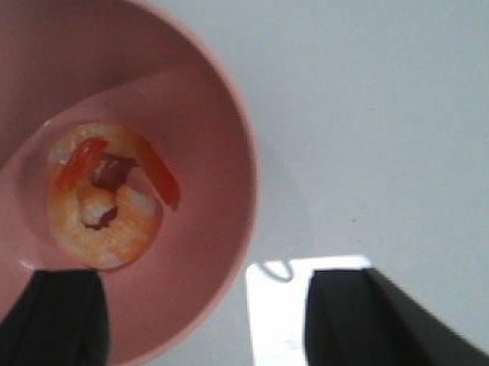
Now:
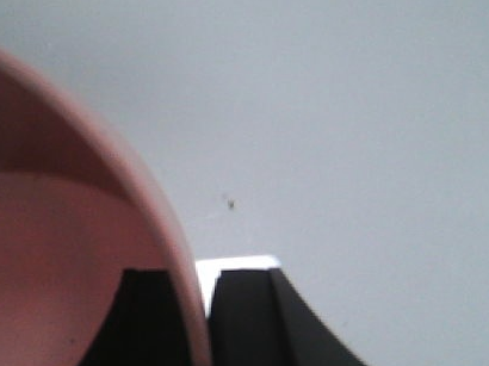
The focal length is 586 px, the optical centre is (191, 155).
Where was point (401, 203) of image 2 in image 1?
[428, 76]
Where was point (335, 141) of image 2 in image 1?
[348, 10]
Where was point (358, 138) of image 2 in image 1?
[374, 6]
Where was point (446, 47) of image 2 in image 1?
out of view
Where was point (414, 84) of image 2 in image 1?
out of view
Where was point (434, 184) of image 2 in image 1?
[468, 53]
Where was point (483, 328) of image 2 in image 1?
out of view
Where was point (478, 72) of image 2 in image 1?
out of view
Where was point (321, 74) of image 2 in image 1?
out of view
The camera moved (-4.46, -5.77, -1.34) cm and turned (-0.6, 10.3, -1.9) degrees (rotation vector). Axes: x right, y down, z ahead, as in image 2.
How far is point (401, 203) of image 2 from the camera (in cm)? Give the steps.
Same point in image 1: (428, 76)
Lens distortion: small
Corrected for the turn = (428, 76) rotated by (0.6, -10.3, 1.9) degrees = (315, 80)
Disparity in y = 80 - 203 = -123 px
Pixels from centre = 80 - 155 = -75 px
Depth = (focal length · move down - pixels from centre · move ahead) / disparity = (586 · (-5.77) - (-75) · (-1.34)) / (-123) = (-3381.22 - 100.5) / (-123) = -3481.72 / (-123) = 28.3 cm
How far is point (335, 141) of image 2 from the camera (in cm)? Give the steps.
Same point in image 1: (348, 10)
Lens distortion: small
Corrected for the turn = (348, 10) rotated by (0.6, -10.3, 1.9) degrees = (244, 12)
Disparity in y = 12 - 141 = -129 px
Pixels from centre = 12 - 155 = -143 px
Depth = (focal length · move down - pixels from centre · move ahead) / disparity = (586 · (-5.77) - (-143) · (-1.34)) / (-129) = (-3381.22 - 191.62) / (-129) = -3572.84 / (-129) = 27.7 cm
